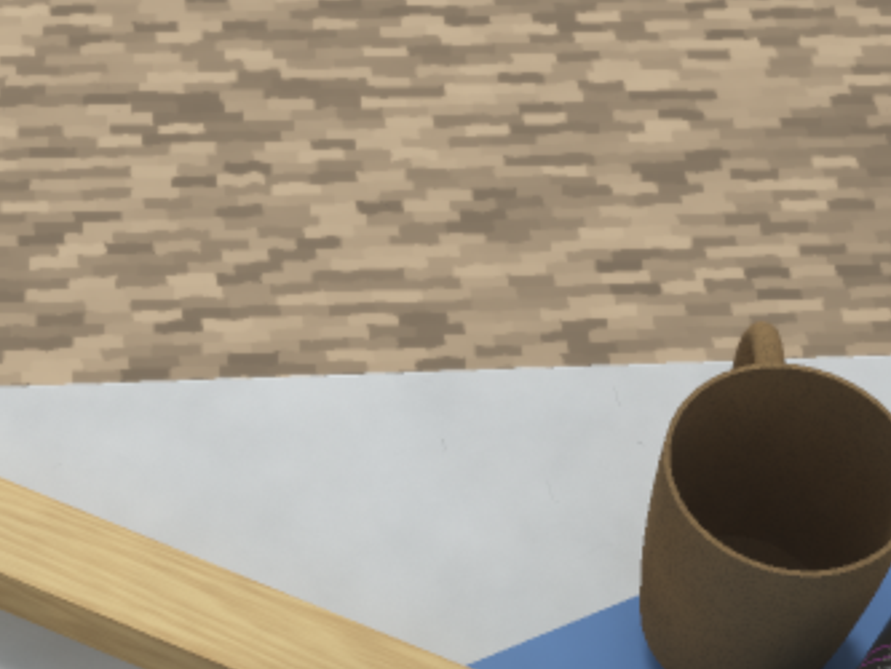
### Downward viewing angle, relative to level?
52 deg

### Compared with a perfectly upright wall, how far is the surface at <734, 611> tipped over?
2 deg

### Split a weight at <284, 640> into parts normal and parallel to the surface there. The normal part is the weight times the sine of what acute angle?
90 deg

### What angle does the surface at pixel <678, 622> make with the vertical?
5 deg

